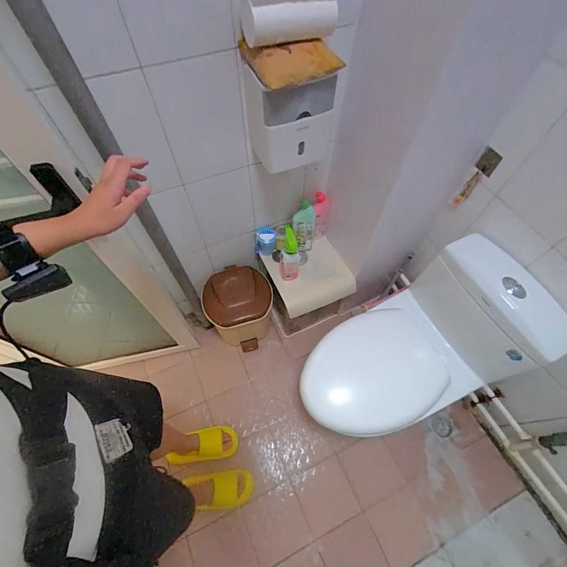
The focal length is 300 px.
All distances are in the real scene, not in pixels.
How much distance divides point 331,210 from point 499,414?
0.995 metres

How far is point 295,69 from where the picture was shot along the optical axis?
0.621 m

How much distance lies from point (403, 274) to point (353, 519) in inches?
37.11

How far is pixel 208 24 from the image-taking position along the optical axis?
0.558m

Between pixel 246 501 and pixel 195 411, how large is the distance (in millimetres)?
387

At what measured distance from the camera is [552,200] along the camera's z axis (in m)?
0.776

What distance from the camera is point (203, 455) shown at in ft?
3.709

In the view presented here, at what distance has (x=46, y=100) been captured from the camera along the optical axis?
54.6 centimetres

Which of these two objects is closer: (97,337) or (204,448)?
(204,448)

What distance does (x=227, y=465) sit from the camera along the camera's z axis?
1.155 m

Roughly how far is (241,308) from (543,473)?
119.0 cm

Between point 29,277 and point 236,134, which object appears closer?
point 29,277

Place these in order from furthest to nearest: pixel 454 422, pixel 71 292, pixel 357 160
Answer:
pixel 71 292 → pixel 454 422 → pixel 357 160

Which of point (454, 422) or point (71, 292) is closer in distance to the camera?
point (454, 422)

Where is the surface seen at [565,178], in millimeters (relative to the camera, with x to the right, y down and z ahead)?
(699, -261, 743)

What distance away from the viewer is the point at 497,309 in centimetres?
85.0

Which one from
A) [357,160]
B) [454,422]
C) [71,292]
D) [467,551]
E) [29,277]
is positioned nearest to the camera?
[29,277]

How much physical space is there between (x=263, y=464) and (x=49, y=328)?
1.094m

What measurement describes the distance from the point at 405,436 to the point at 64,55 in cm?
146.6

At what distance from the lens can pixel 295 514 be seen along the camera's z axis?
1.065 metres

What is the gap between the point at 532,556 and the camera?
102.0cm

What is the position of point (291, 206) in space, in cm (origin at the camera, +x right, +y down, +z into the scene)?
(3.0, -28.0, 109.1)

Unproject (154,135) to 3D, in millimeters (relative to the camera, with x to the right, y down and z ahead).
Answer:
(-316, -363, 734)
